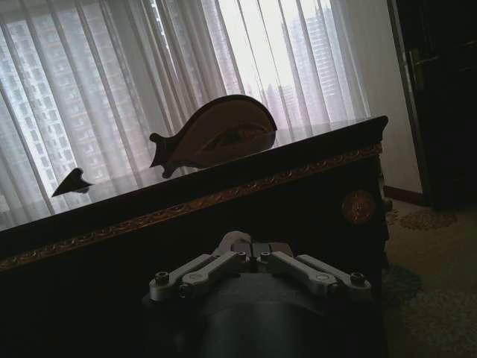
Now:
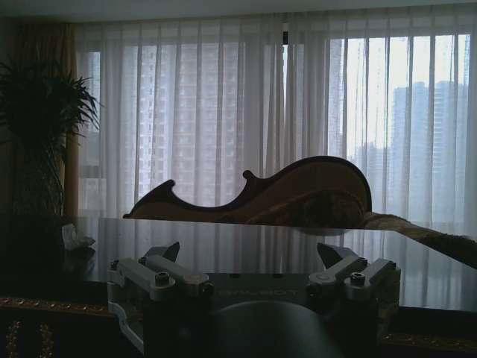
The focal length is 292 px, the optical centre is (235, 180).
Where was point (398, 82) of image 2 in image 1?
[270, 9]
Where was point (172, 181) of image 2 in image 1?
[79, 169]
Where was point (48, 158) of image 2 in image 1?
out of view
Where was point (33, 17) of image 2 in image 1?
out of view
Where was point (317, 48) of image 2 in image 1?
out of view
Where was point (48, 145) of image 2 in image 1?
out of view
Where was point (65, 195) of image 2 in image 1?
out of view
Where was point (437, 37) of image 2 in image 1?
out of view
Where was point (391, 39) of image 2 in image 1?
out of view
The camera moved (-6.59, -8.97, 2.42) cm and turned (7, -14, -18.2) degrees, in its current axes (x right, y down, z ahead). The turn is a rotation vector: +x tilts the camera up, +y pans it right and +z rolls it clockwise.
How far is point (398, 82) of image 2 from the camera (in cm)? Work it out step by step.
In image 1: (270, 9)
Lens distortion: small
Corrected for the turn = (270, 9) rotated by (-7, 14, 18.2) degrees = (389, 73)
Parallax in x = 389 − 398 = -9 px, too small to triangulate
Estimated depth ≈ 240.5 cm
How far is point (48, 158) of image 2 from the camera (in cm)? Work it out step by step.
In image 1: out of view, so can't triangulate
Estimated depth ≈ 206.9 cm
